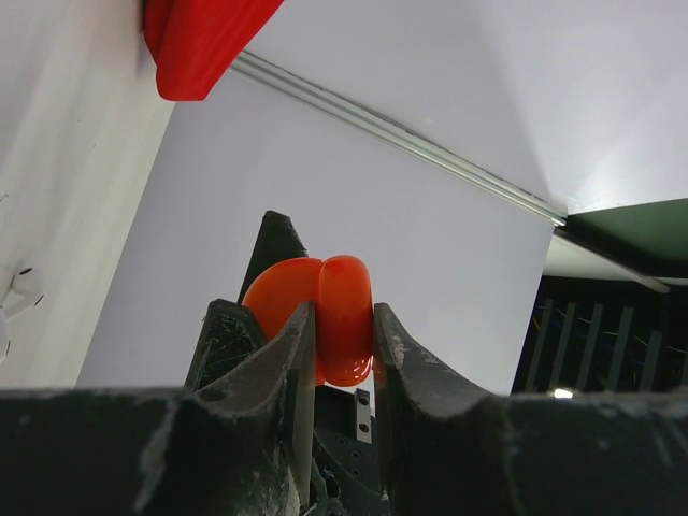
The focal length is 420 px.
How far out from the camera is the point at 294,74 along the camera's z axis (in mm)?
791

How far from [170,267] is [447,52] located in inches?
22.21

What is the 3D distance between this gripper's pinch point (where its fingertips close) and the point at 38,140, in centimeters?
16.1

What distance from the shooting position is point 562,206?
3.468 feet

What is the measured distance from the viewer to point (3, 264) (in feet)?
0.647

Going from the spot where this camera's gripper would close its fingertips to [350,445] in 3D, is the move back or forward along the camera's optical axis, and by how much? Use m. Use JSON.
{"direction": "forward", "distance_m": 0.061}

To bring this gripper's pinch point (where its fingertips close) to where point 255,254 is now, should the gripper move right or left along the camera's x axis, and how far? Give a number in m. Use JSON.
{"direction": "left", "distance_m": 0.049}

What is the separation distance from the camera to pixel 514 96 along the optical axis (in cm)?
67.3

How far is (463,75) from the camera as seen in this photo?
655 millimetres

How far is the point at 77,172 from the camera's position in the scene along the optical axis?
0.870ft

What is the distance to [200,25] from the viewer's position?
0.894ft

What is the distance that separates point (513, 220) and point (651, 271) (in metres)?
1.203

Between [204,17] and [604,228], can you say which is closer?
[204,17]

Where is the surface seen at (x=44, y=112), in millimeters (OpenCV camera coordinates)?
(-135, -64, 183)

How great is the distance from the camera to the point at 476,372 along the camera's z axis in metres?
1.005

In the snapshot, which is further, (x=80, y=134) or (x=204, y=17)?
(x=204, y=17)

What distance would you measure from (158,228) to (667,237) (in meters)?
1.596

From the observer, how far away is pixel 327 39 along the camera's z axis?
661 mm

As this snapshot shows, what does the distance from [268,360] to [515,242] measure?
1.042 meters

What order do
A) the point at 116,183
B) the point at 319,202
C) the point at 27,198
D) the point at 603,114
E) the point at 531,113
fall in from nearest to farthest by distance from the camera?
the point at 27,198 < the point at 116,183 < the point at 603,114 < the point at 531,113 < the point at 319,202

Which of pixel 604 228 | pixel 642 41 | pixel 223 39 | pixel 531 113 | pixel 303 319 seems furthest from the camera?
pixel 604 228

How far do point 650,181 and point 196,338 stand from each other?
910mm

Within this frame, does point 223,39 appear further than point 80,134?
Yes

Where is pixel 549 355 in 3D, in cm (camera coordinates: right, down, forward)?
(110.5, 54.5, 231.4)

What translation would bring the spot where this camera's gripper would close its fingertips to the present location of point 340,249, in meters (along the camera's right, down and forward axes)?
(-0.019, -0.034, 0.701)

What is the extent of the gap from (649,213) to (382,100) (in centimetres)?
102.7

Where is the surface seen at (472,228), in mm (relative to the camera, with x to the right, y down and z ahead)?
(286, -68, 986)
